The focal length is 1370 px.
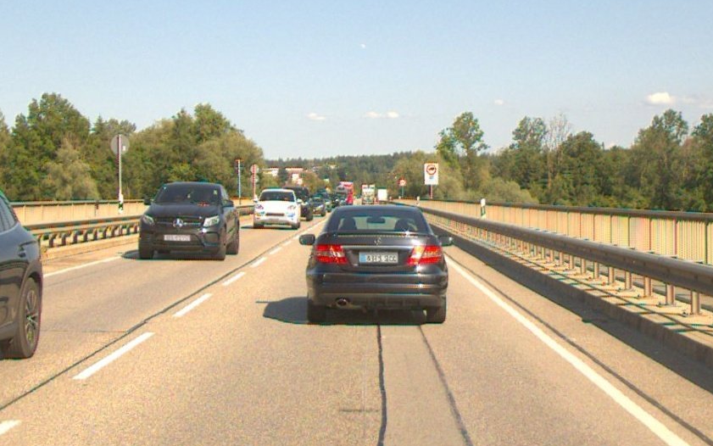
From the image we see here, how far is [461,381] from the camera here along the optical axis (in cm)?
1153

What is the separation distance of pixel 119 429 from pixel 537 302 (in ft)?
39.1

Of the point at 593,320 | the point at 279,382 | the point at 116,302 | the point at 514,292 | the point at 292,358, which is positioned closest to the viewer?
the point at 279,382

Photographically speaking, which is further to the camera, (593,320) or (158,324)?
(593,320)

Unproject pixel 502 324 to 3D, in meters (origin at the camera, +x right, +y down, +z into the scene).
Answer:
(1.78, 1.17, 16.65)

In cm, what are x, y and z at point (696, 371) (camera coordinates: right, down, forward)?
(304, 127, 1224)

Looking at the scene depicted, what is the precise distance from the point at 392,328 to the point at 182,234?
15.6m

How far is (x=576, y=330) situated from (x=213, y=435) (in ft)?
26.4

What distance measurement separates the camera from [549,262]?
27798 mm

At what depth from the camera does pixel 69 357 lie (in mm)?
13014

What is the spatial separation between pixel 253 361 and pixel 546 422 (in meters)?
3.95

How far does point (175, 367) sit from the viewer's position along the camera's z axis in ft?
40.4

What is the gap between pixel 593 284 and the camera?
2146 cm

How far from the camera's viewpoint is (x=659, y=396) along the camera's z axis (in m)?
10.9

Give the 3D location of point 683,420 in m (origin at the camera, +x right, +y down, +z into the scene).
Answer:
(2.29, 1.31, 9.59)

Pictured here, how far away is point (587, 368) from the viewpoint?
40.7 ft

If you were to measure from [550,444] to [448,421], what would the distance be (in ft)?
3.40

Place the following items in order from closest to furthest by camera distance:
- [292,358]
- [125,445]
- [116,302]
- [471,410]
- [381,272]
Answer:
[125,445] < [471,410] < [292,358] < [381,272] < [116,302]

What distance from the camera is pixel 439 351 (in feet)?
44.8

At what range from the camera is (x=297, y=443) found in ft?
28.0

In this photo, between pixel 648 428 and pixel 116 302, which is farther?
pixel 116 302

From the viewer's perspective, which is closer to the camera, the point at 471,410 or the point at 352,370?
the point at 471,410

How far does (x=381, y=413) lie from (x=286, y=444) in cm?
157
